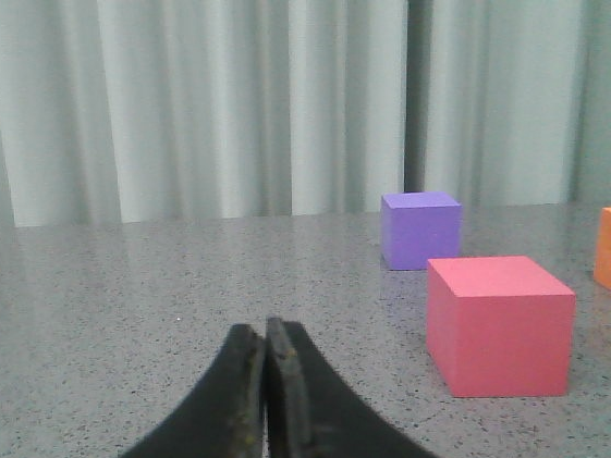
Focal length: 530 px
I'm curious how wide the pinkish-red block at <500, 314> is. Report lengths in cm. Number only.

8.1

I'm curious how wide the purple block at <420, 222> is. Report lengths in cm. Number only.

6.8

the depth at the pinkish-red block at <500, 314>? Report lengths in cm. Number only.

28.2

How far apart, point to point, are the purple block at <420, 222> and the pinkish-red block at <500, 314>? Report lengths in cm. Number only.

20.1

